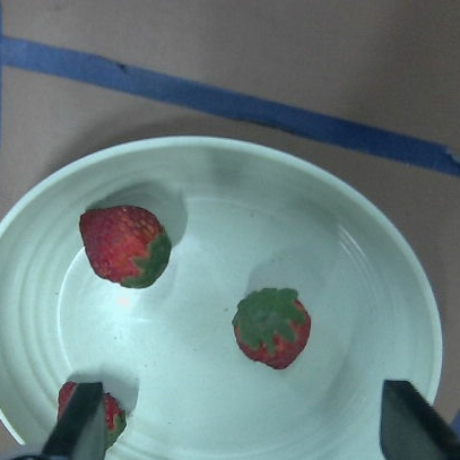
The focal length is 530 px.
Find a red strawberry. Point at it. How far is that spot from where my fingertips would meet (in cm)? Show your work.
Where the fingertips would meet: at (242, 397), depth ~ 15.9 cm
Red strawberry: at (126, 242), depth ~ 19.5 cm
Ahead = object depth - fingertip depth = 19.5 - 15.9 = 3.6 cm
Right of the fingertips ~ -4.0 cm
Down from the fingertips ~ -4.9 cm
Distance = sqrt(ahead**2 + right**2 + down**2) = sqrt(3.6**2 + (-4.0)**2 + (-4.9)**2) = 7.3 cm
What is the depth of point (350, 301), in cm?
21.9
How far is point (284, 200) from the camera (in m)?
0.20
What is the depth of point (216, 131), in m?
0.20
